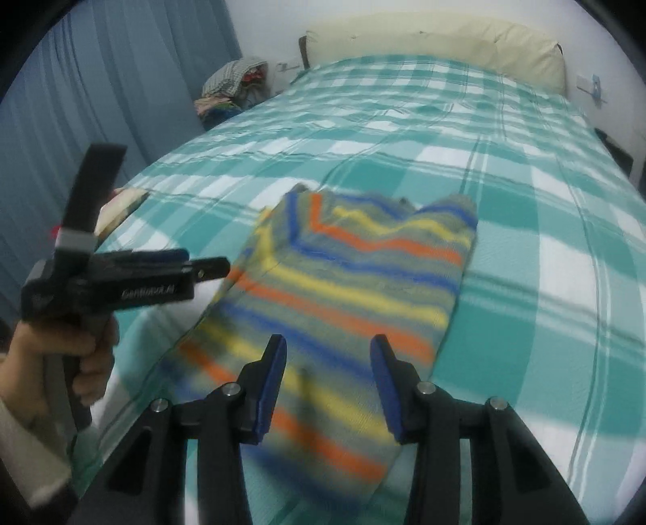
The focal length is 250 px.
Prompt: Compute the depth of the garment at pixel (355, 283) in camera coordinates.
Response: 7.2 inches.

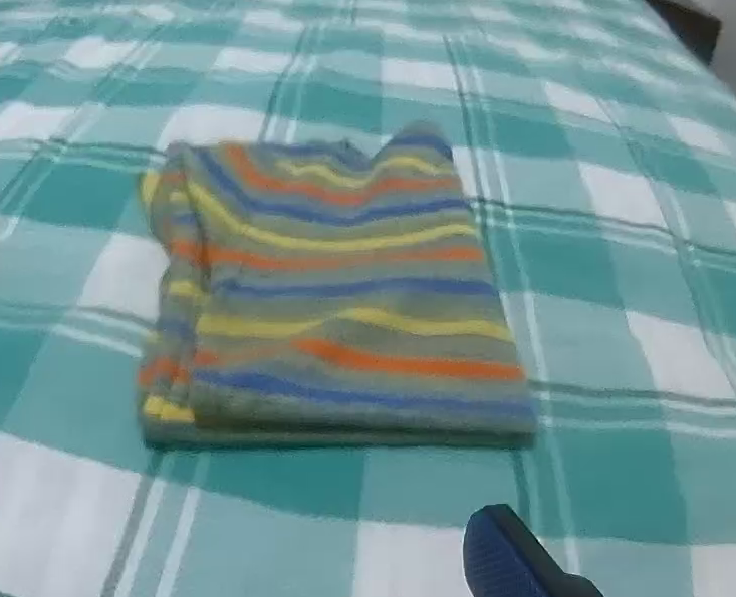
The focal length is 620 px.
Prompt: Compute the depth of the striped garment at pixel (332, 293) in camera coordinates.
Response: 13.5 inches.

